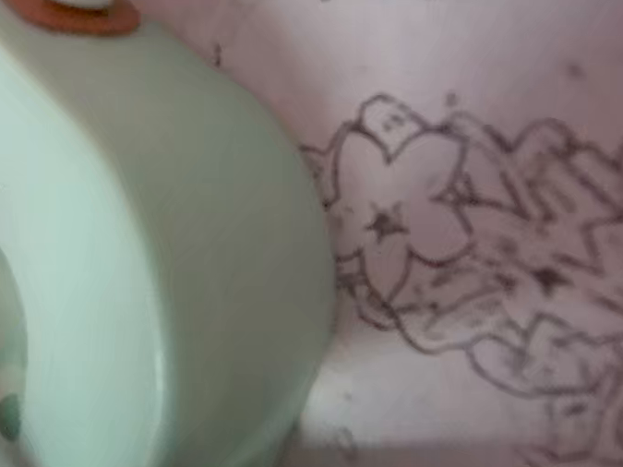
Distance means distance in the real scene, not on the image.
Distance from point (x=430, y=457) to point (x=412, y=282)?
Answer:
2.0 centimeters
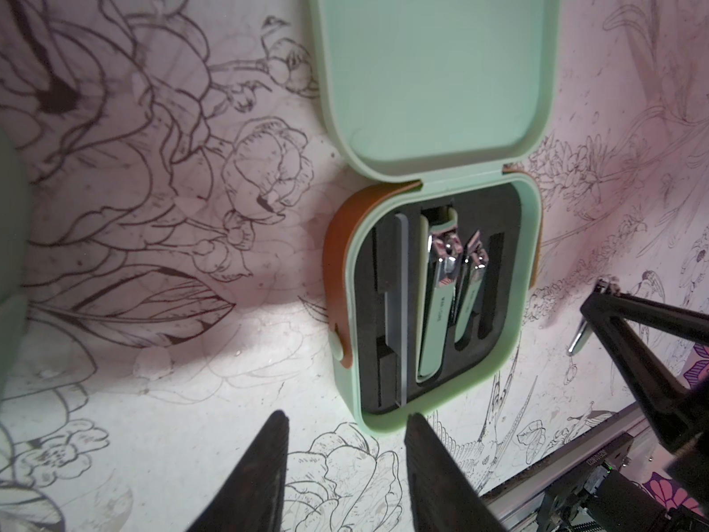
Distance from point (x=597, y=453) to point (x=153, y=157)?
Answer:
51.4 centimeters
